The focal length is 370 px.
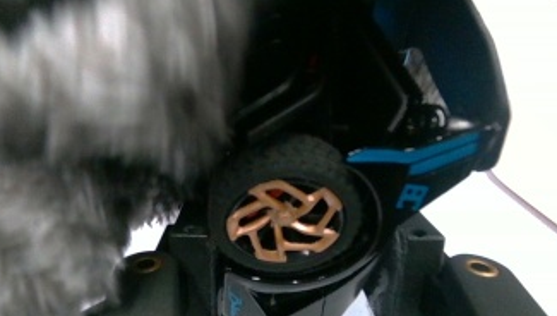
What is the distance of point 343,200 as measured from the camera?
68mm

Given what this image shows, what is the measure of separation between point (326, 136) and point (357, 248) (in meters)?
0.023

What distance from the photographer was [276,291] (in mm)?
73

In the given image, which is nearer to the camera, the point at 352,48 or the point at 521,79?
the point at 352,48

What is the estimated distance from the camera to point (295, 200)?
2.71 inches

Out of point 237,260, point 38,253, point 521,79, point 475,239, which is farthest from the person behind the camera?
point 521,79

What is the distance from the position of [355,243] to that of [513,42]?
395 mm

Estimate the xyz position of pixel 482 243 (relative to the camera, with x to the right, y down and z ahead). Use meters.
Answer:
(0.114, 0.048, 0.214)

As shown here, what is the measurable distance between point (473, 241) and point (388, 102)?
18.3 cm

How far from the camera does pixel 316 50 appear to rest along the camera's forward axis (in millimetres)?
65

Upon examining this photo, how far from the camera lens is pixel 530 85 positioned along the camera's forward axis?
329 millimetres

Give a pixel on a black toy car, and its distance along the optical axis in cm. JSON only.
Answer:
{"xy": [336, 194], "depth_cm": 6.8}

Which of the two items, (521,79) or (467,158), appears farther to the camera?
(521,79)

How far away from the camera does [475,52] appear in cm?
6.5

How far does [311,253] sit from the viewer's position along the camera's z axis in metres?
0.072

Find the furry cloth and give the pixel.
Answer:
(36, 141)

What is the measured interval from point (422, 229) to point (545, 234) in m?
0.198

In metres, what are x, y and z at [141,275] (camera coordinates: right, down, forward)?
(-0.024, 0.021, 0.063)

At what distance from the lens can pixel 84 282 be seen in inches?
2.06
